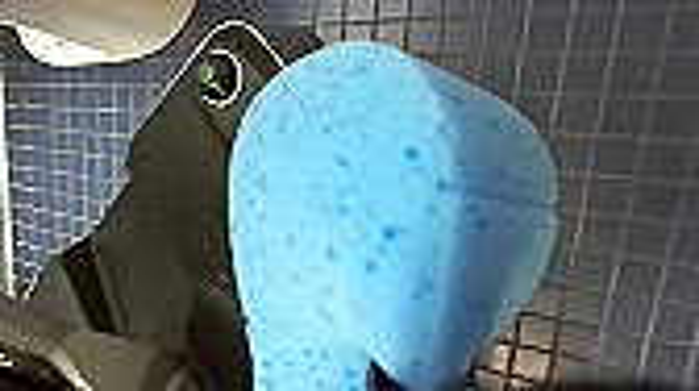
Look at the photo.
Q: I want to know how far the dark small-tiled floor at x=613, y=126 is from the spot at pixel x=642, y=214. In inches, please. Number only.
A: 4.8
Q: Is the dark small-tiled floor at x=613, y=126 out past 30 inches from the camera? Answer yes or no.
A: No
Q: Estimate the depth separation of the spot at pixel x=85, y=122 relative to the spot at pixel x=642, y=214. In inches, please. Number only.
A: 14.7
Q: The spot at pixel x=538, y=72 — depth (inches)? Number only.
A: 19.4
